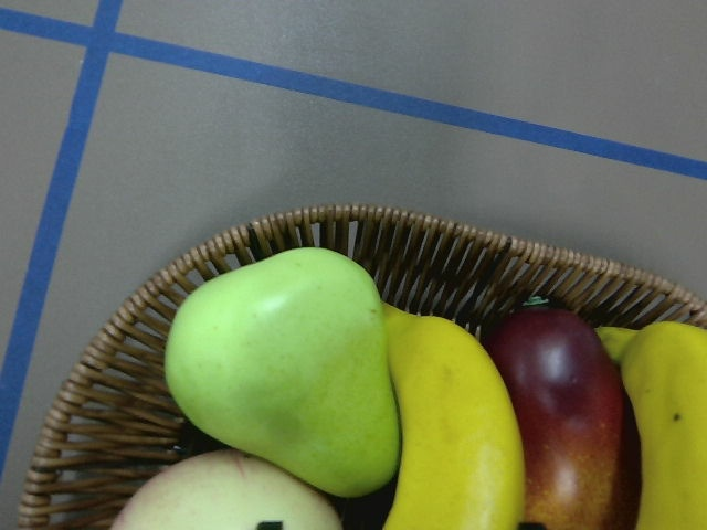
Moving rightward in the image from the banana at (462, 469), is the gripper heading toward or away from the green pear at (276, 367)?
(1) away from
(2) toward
(1) away from
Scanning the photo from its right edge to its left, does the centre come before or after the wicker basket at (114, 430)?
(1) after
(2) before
(2) before
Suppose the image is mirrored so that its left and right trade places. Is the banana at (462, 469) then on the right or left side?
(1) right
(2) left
(2) left
